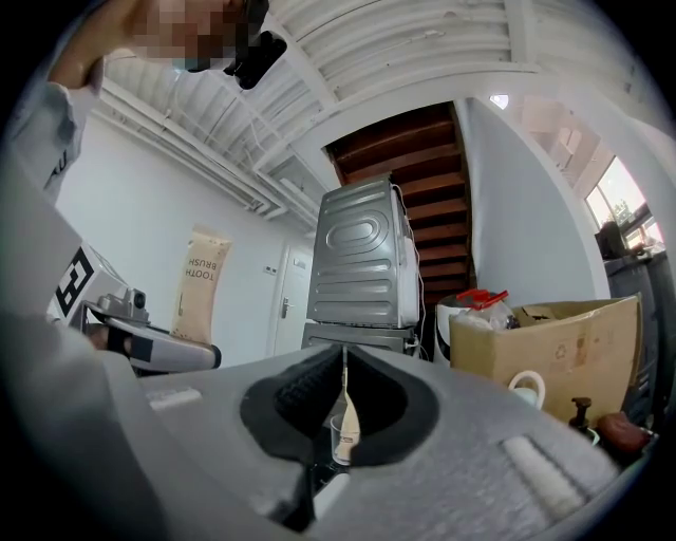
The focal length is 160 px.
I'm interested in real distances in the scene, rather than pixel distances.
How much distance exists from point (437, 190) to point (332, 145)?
120.7 cm

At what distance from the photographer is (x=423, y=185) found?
4.721 ft

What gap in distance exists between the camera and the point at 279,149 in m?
1.274

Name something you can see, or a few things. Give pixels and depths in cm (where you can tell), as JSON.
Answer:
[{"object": "cup", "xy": [340, 436]}, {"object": "held packet", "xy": [200, 285], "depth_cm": 12.4}]

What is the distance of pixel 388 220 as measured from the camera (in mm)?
759

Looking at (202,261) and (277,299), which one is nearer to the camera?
(202,261)

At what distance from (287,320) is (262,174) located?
82.24 inches

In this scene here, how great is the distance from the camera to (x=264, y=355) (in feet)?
6.524

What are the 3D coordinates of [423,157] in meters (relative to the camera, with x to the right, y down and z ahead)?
(0.760, -1.025, 1.266)

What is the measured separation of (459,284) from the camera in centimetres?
204.4

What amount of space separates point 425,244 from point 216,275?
85.19 inches

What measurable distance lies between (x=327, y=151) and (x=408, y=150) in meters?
0.805

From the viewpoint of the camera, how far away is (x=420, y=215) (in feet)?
5.316

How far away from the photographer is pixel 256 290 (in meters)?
2.060

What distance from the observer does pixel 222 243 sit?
0.144 meters

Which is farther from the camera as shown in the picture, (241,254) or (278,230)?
(278,230)

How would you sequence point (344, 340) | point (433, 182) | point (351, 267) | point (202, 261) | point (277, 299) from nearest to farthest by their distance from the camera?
1. point (202, 261)
2. point (344, 340)
3. point (351, 267)
4. point (433, 182)
5. point (277, 299)

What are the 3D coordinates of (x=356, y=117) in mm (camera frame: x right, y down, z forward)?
(110, -1224, 1047)
